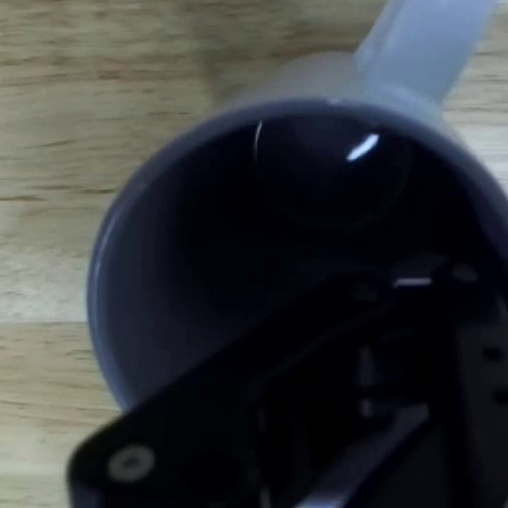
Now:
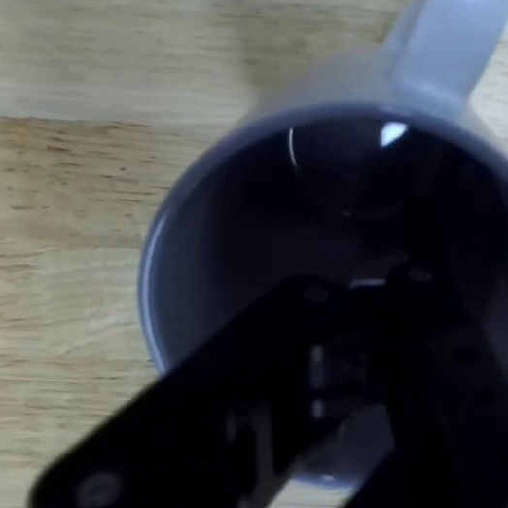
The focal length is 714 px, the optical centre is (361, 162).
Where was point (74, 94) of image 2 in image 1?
out of view
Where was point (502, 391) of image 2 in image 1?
on the gripper
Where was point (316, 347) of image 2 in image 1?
on the gripper
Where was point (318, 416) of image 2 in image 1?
on the gripper
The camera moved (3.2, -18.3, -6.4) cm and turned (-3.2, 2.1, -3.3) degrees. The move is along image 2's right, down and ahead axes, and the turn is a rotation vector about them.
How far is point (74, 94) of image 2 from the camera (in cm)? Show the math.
Match in image 1: out of view, so can't triangulate
Estimated depth: about 25.8 cm
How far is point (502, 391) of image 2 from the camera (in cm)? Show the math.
Match in image 1: it moves with the camera, so can't triangulate
Estimated depth: about 9.1 cm
